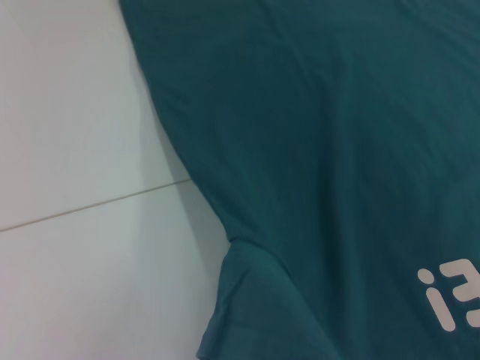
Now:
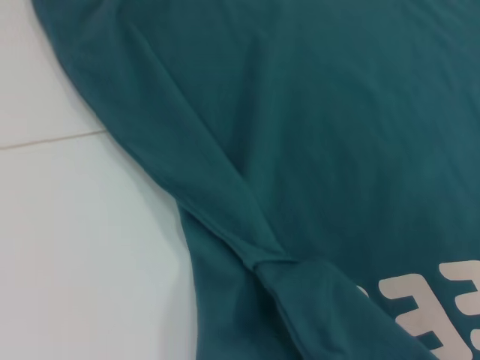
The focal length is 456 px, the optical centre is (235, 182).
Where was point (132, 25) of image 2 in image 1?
[235, 82]
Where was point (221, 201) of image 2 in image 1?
[323, 213]
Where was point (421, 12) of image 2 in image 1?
[454, 51]
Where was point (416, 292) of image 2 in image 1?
[465, 272]
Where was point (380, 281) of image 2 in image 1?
[440, 265]
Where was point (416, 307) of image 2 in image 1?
[466, 281]
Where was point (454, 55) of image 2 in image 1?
out of view
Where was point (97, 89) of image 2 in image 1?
[222, 135]
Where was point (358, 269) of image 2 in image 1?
[425, 257]
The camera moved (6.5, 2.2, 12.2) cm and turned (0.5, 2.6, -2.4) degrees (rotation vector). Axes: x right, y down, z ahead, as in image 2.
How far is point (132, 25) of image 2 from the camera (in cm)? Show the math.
Same point in image 1: (235, 82)
Lens distortion: small
Corrected for the turn = (235, 82) rotated by (-0.5, -2.6, 2.4) degrees = (218, 86)
Shift in x = 218 - 132 = 86 px
Pixels from centre = 218 - 235 = -17 px
Depth = (focal length * move right - pixels from centre * move ahead) / shift = (456 * 6.5 - (-17) * 12.2) / 86 = (2964 - (-207.4)) / 86 = 3171.4 / 86 = 36.9 cm
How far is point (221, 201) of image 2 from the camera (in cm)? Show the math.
Same point in image 1: (323, 213)
Lens distortion: small
Corrected for the turn = (323, 213) rotated by (-0.5, -2.6, 2.4) degrees = (300, 220)
Shift in x = 300 - 221 = 79 px
Pixels from centre = 300 - 235 = 65 px
Depth = (focal length * move right - pixels from centre * move ahead) / shift = (456 * 6.5 - 65 * 12.2) / 79 = (2964 - 793) / 79 = 2171 / 79 = 27.5 cm
